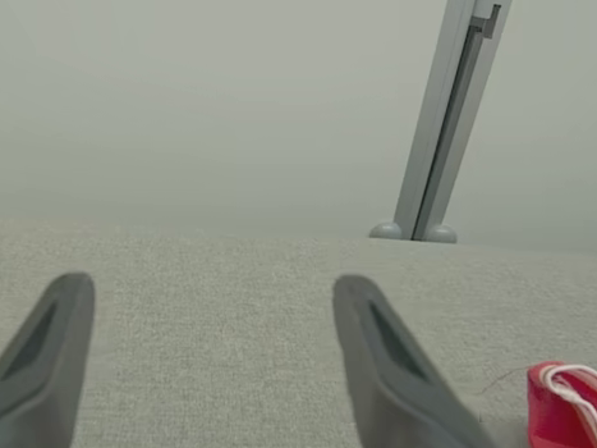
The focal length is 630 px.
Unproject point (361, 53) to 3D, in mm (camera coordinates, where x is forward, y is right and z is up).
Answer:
(701, 67, 186)

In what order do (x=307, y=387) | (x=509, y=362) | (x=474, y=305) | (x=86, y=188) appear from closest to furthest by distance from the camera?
(x=307, y=387)
(x=509, y=362)
(x=474, y=305)
(x=86, y=188)

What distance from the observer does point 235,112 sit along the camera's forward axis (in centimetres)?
71.6

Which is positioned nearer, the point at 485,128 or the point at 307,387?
the point at 307,387

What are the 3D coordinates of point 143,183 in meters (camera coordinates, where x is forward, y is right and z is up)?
(0.746, -0.187, 0.049)

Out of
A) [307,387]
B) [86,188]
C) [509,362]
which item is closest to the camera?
[307,387]

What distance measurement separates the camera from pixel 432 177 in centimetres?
79.2

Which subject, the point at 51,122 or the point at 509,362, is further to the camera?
the point at 51,122

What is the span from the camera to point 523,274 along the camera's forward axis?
446mm

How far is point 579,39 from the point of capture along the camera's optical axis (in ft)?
2.368

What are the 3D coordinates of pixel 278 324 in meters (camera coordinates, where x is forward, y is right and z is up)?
(0.348, -0.012, -0.056)

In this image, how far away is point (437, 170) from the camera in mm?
788

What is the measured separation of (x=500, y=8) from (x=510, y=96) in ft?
0.332

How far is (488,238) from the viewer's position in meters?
0.833

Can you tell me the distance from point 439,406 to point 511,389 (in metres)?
0.267

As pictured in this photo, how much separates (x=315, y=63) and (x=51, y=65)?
29.0 centimetres

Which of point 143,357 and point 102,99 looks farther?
point 102,99

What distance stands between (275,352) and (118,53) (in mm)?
469

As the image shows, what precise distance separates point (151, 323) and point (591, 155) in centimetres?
64.1

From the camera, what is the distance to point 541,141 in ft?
2.543

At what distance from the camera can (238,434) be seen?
0.878 feet

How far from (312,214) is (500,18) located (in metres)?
0.299

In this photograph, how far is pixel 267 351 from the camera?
0.324m
